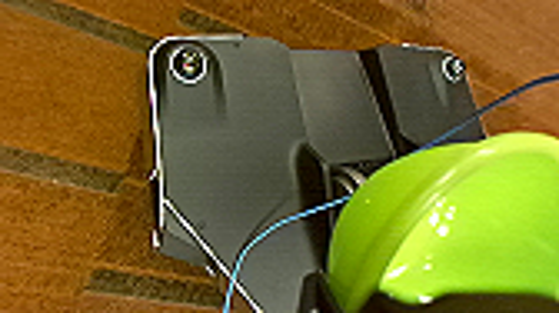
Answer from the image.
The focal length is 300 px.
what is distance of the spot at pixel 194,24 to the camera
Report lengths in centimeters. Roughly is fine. 76 cm
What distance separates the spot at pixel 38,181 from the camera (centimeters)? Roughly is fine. 62 cm
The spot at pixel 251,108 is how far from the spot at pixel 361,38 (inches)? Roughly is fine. 25 in
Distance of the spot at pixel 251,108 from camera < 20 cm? no
